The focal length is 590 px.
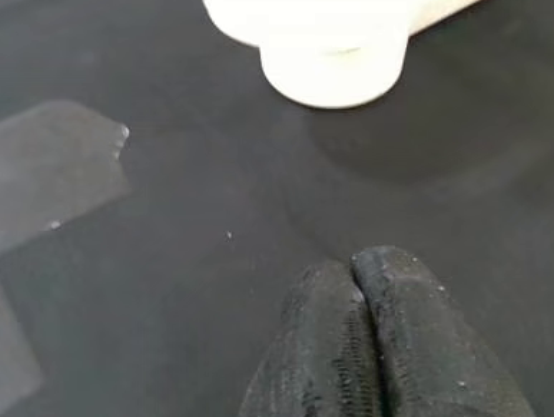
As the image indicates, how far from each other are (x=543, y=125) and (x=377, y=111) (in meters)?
0.058

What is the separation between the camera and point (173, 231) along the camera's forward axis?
0.176 metres

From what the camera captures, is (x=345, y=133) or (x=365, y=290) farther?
(x=345, y=133)

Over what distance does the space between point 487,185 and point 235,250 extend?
0.268 feet

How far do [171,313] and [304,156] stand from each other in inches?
2.61

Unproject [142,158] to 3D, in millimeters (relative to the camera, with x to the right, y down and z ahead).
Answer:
(-44, -16, 195)

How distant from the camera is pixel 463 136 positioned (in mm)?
195

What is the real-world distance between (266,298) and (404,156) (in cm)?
6.8

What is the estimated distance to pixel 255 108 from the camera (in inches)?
8.06

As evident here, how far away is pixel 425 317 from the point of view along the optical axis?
72 millimetres

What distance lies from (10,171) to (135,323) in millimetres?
73

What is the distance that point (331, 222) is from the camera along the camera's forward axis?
0.577 ft

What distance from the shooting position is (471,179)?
0.606ft

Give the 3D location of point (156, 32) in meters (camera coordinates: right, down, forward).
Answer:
(-0.047, -0.069, 0.233)

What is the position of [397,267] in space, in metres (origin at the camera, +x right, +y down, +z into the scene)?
(0.018, 0.009, 0.085)

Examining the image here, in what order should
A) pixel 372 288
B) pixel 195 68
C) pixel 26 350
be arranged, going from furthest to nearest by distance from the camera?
pixel 195 68
pixel 26 350
pixel 372 288

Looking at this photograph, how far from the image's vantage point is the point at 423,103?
0.204 meters

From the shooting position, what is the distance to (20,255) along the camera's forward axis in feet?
0.577

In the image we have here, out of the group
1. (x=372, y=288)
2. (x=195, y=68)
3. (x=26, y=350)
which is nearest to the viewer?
(x=372, y=288)

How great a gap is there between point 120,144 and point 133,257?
47 millimetres

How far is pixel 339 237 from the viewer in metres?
0.173

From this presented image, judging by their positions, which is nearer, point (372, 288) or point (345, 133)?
point (372, 288)

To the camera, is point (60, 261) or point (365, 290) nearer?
point (365, 290)
